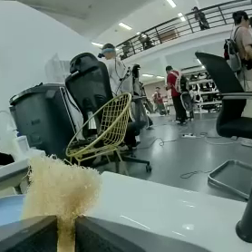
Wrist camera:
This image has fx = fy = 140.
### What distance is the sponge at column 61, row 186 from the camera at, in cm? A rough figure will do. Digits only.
9

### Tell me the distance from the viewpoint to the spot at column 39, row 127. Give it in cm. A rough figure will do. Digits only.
109

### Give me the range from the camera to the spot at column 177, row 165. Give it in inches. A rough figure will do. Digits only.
56

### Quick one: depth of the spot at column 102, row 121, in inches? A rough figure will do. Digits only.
44

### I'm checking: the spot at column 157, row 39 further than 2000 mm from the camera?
Yep

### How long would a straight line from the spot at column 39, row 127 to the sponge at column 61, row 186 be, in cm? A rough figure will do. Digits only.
124

